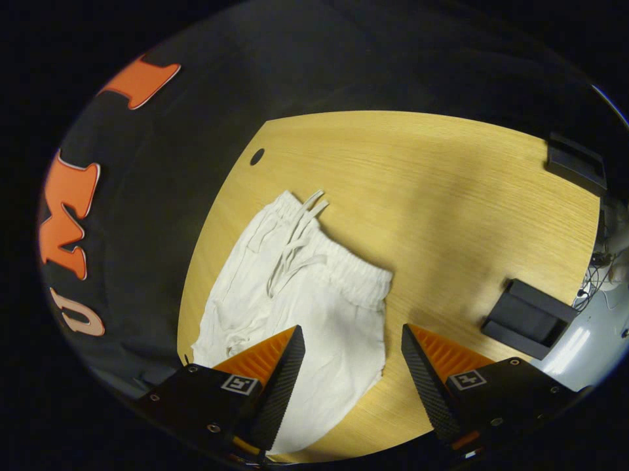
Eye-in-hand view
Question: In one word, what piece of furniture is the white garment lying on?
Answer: Table

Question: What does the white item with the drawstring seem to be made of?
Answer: Soft woven fabric

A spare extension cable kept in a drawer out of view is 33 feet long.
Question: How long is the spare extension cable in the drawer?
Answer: The spare extension cable is 33 feet long.

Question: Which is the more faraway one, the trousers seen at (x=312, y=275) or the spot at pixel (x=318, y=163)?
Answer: The spot at pixel (x=318, y=163)

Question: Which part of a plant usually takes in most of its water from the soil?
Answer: The roots

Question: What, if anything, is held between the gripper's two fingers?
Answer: Nothing is held between the gripper's fingers.

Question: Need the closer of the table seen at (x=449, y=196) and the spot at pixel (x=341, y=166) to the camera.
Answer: The table seen at (x=449, y=196)

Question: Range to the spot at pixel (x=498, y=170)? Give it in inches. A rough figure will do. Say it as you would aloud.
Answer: Five inches

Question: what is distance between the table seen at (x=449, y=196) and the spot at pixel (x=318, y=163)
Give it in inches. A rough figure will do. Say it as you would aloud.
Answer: Eight inches

